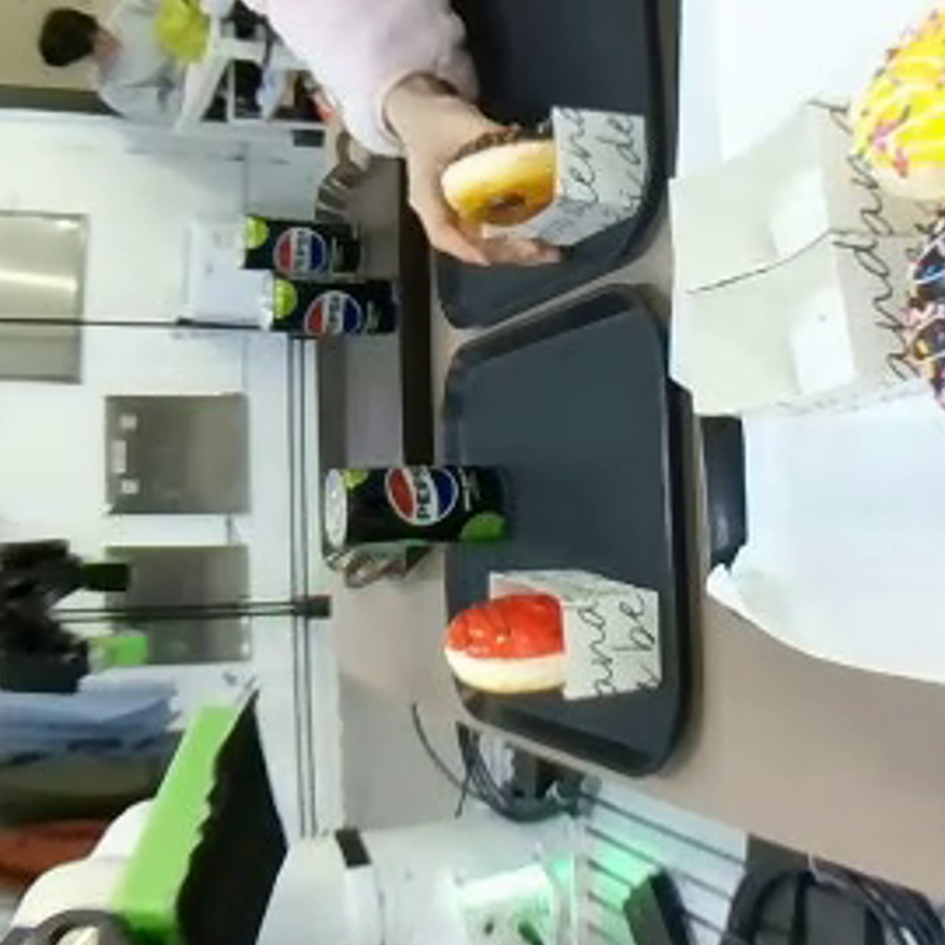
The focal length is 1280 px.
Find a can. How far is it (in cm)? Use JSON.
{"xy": [400, 505], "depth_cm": 73.0}
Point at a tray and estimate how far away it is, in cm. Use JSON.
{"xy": [561, 400], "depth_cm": 70.2}
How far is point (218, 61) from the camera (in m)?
3.00
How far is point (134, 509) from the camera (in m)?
3.69
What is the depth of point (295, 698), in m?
3.65
